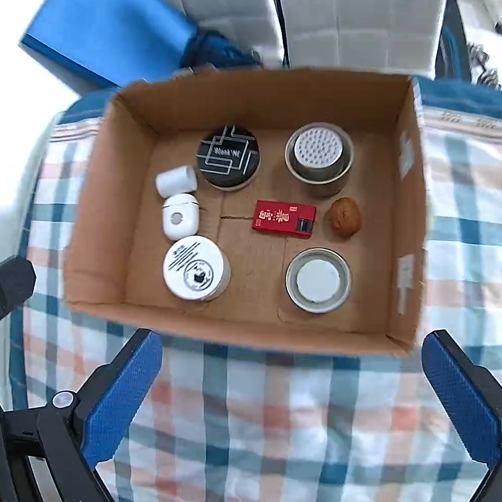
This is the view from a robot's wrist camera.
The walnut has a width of 4 centimeters.
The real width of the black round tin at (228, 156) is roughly 7 centimeters.
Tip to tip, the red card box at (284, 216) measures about 7 centimeters.
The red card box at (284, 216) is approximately 4 centimeters in width.
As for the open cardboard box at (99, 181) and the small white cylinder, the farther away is the small white cylinder.
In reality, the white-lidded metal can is 6 centimeters wide.
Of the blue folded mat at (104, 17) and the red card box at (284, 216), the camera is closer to the red card box.
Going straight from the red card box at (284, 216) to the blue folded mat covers 65 centimeters.
